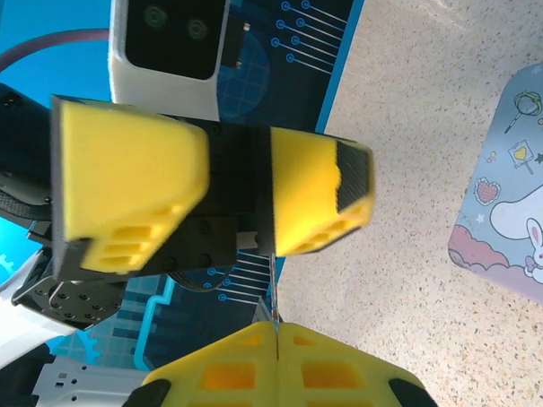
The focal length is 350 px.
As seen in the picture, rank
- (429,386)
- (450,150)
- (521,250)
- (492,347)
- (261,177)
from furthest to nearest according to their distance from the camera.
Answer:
(450,150) > (429,386) > (492,347) > (521,250) > (261,177)

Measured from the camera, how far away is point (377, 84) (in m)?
0.54

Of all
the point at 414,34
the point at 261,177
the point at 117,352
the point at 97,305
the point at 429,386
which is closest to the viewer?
the point at 261,177

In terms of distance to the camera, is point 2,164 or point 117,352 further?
point 117,352

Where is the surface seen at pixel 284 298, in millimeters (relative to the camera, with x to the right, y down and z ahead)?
(26, 183, 674)

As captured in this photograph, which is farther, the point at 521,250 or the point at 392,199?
the point at 392,199

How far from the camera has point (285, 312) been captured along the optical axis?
2.139ft

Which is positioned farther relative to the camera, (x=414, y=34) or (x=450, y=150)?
(x=414, y=34)

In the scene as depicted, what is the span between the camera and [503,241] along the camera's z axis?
0.20m

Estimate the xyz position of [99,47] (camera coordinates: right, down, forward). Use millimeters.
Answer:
(-316, -286, 645)

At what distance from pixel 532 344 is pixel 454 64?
0.958 ft

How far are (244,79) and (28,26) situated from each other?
388 millimetres

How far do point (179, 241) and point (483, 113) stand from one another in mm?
318

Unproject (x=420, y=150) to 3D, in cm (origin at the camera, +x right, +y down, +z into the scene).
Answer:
(17.1, -6.1, 40.3)

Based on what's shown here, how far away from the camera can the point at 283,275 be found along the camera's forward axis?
713mm

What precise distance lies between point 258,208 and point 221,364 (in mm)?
102

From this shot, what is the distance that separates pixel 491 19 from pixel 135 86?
370 mm

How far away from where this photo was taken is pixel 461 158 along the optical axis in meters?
0.34

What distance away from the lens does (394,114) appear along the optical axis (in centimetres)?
47.6

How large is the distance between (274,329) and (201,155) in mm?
44

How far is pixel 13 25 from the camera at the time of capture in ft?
2.00

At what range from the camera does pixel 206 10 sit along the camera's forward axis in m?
0.15

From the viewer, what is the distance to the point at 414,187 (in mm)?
399
